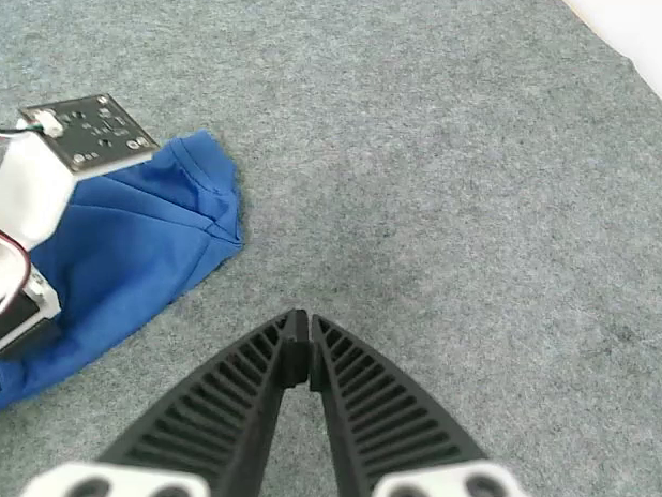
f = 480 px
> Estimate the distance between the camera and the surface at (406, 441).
Approximately 8.7 centimeters
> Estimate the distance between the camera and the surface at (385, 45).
Approximately 41.8 centimeters
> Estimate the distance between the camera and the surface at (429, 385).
Approximately 29.1 centimeters
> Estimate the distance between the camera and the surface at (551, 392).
Approximately 29.6 centimeters
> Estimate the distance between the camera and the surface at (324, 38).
Approximately 41.4 centimeters
